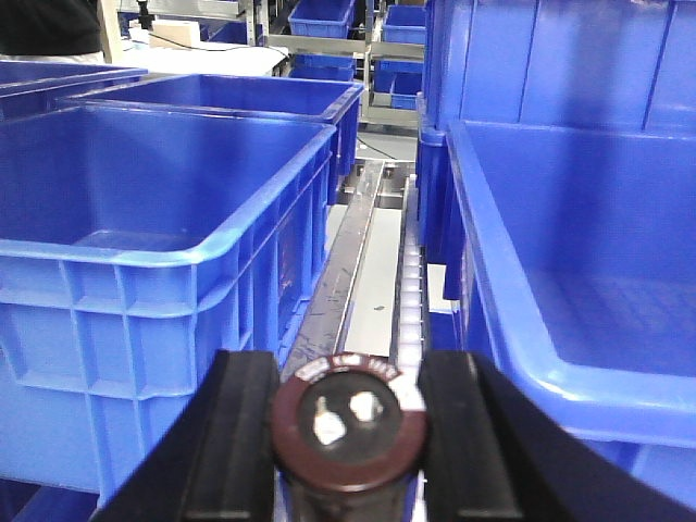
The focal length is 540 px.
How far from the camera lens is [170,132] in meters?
0.62

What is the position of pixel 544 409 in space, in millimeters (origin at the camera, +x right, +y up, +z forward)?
(59, -50, 163)

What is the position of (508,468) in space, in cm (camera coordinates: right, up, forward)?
(2.3, -3.3, 7.9)

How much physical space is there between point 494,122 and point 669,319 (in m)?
0.26

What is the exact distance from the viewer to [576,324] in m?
0.51

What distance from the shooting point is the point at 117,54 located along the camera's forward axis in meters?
1.68

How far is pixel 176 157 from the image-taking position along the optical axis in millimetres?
631

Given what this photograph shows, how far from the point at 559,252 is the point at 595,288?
53 millimetres

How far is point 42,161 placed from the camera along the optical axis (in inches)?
21.84

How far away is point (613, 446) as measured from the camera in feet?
0.56

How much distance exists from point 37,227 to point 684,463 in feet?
1.92

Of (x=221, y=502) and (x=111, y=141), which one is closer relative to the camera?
(x=221, y=502)

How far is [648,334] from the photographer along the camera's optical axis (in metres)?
0.50

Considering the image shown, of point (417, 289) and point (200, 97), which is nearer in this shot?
point (417, 289)

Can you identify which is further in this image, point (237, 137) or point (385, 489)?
point (237, 137)

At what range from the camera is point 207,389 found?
95 mm

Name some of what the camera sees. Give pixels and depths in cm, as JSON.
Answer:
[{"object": "roller rail", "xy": [410, 272], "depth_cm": 63.4}, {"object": "cylindrical capacitor", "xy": [348, 431], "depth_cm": 8.9}]

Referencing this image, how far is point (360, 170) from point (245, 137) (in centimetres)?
47.4
